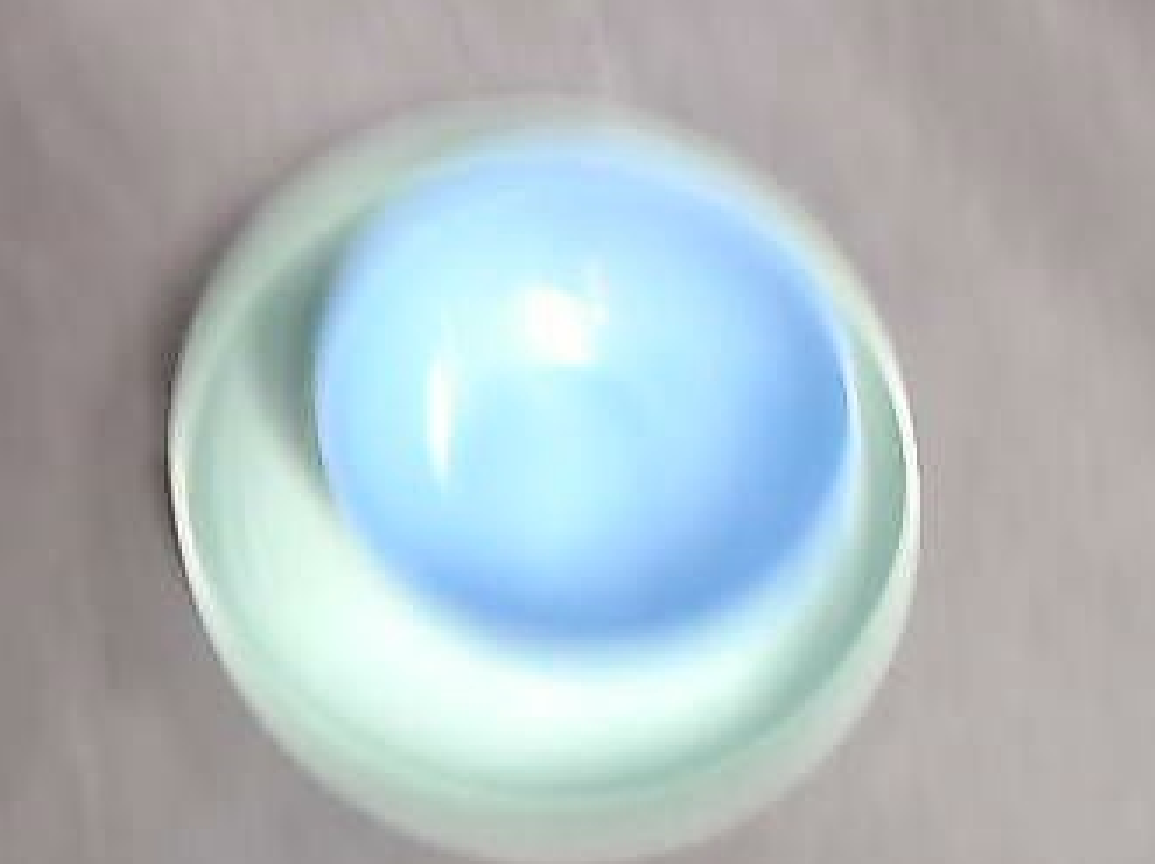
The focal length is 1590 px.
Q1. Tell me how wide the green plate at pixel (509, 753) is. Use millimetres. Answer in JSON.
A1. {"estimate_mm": 203}

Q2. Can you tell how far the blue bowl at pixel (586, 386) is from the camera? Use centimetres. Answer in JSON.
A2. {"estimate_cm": 44.2}

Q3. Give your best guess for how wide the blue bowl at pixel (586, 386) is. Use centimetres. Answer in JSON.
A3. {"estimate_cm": 14.1}

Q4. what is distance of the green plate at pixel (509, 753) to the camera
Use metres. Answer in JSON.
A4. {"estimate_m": 0.422}

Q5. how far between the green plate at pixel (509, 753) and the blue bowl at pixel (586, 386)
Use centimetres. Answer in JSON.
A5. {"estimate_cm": 10.5}

